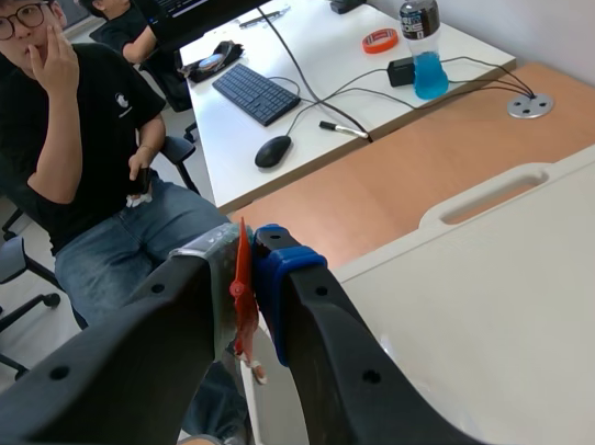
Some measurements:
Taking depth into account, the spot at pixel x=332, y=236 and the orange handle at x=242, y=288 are 0.641 m apart.
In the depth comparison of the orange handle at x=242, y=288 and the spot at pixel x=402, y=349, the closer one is the orange handle at x=242, y=288.
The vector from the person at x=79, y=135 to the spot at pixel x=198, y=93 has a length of 0.405 m.
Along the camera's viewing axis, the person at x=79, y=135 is 1.099 m out.
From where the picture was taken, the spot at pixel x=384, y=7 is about 1.432 m away.
